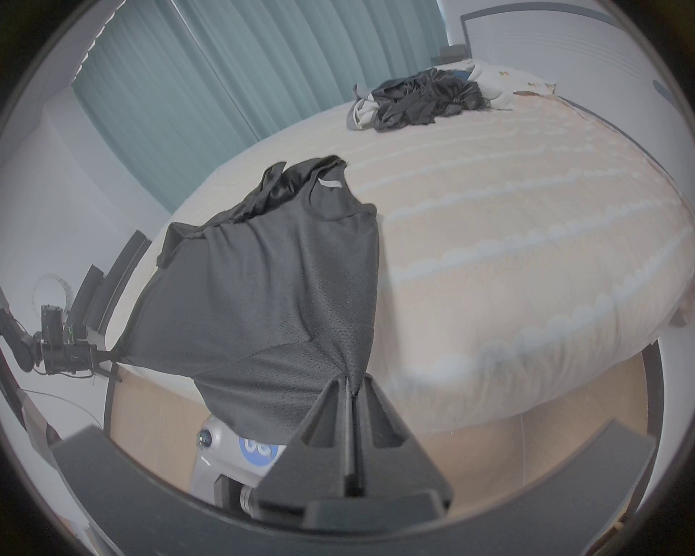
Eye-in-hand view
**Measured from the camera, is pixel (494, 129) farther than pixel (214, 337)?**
Yes.

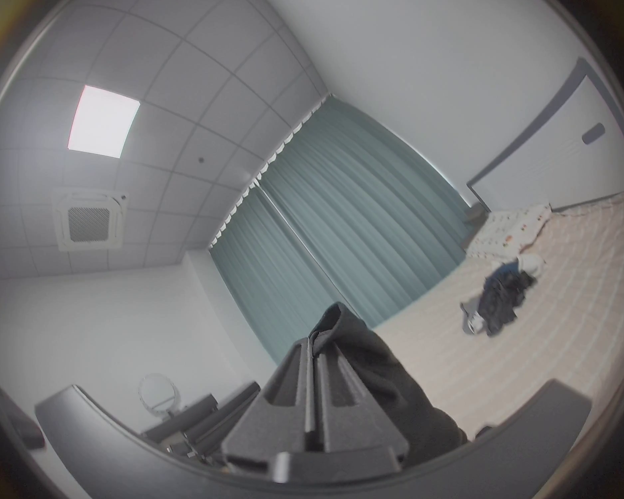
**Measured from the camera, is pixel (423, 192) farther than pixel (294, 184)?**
No.

